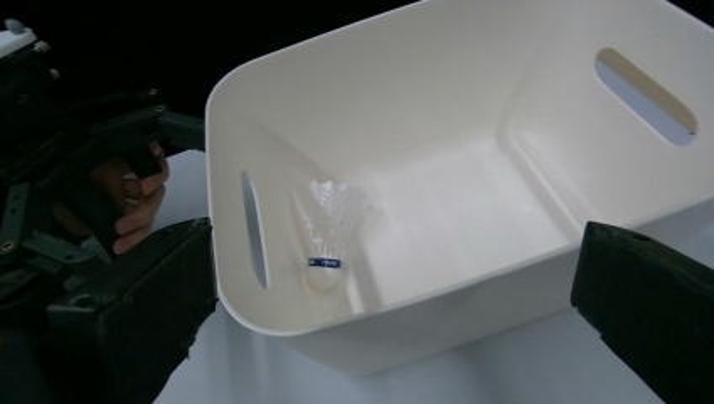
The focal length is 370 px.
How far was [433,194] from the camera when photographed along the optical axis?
1.089ft

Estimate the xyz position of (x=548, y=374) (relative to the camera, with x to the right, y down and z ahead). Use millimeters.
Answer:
(126, 114, 240)

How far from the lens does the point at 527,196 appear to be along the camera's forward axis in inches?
12.39

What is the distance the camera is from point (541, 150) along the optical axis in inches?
13.02

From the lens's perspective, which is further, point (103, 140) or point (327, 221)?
point (327, 221)

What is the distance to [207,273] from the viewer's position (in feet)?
0.274

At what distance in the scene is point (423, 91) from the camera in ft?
0.990

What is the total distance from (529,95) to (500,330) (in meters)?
0.198

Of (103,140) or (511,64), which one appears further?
(511,64)

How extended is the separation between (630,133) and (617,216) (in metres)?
0.067

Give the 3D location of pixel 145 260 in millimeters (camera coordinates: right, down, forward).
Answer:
(-40, 11, 69)

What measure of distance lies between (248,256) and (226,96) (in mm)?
107

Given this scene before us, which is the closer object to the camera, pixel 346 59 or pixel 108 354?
pixel 108 354

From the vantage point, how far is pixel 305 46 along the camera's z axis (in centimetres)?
23.9

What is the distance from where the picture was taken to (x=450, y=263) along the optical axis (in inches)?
11.55

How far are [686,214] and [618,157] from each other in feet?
0.424

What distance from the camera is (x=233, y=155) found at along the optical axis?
227 mm

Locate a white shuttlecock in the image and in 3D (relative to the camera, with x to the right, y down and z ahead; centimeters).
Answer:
(332, 229), at (-2.0, 2.3, 30.7)
